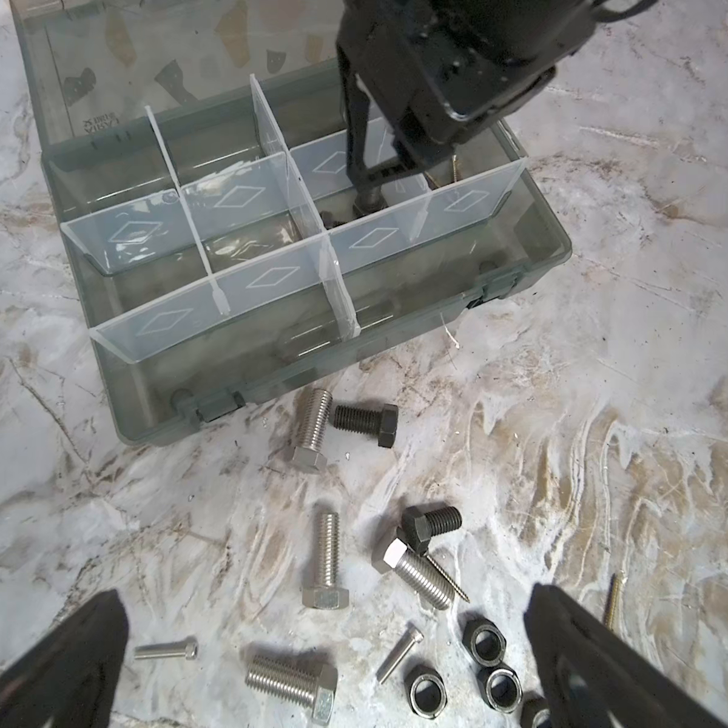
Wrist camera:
Relative to the gripper, the silver bolt at (x=411, y=638) is on the right.
Sideways direction for the black bolt at (x=375, y=423) to reach alignment with the gripper, in image terms: left.
The vertical direction in the picture that takes the black bolt at (x=375, y=423) to the silver bolt at (x=411, y=638) is down.
